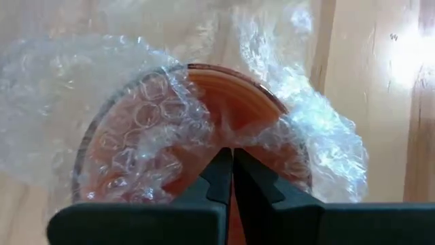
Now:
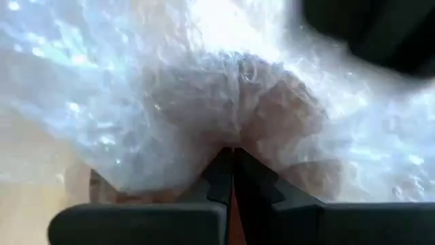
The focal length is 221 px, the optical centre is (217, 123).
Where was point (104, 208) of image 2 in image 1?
on the gripper
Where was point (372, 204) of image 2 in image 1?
on the gripper
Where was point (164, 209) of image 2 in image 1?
on the gripper
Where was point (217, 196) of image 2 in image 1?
on the gripper
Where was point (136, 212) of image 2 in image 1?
on the gripper
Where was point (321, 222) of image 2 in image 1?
on the gripper
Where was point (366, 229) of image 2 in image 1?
on the gripper
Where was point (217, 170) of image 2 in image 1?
on the gripper
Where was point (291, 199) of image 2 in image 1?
on the gripper
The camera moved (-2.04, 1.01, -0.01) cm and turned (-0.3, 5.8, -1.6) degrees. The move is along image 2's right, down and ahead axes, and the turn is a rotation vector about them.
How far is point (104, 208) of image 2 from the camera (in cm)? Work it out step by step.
Match in image 1: it moves with the camera, so can't triangulate
Depth: about 3.5 cm
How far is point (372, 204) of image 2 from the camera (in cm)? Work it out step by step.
Match in image 1: it moves with the camera, so can't triangulate
Depth: about 3.6 cm
